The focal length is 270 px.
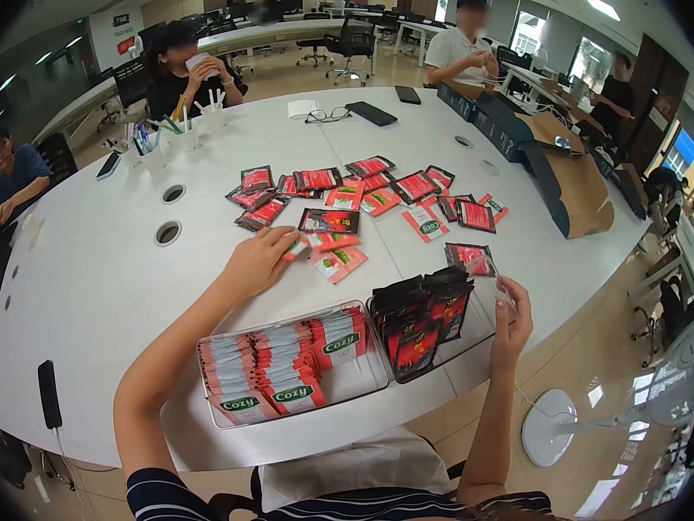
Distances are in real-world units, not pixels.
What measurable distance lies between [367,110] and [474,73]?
99.0 centimetres

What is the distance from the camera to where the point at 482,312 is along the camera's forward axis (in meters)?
0.390

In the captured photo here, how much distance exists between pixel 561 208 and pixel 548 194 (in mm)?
57

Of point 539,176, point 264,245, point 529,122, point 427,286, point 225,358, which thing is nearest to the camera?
point 225,358

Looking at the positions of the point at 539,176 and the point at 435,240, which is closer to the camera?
the point at 435,240

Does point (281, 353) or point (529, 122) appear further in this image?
point (529, 122)

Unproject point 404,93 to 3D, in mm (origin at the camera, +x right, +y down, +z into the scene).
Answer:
(219, -633, 851)

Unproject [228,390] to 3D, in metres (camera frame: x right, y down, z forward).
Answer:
(-0.132, 0.145, 0.249)

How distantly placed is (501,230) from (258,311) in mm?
496

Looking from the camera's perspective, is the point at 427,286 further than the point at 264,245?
No

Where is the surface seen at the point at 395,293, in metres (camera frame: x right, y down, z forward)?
(0.055, 0.037, 0.296)

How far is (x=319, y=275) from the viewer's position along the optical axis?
412 mm

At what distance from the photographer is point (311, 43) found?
3033 mm

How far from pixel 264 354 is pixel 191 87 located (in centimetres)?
103.8

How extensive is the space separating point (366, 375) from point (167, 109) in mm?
1295

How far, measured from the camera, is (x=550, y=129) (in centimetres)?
69.7

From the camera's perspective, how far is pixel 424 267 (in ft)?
1.426

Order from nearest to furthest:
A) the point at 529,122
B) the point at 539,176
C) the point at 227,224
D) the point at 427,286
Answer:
the point at 427,286
the point at 227,224
the point at 539,176
the point at 529,122

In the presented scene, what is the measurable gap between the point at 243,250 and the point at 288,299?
0.322 ft

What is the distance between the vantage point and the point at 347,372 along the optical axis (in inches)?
13.17

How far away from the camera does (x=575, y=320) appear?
1.114 m

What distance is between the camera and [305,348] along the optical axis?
28.0 cm

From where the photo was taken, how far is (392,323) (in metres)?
0.293
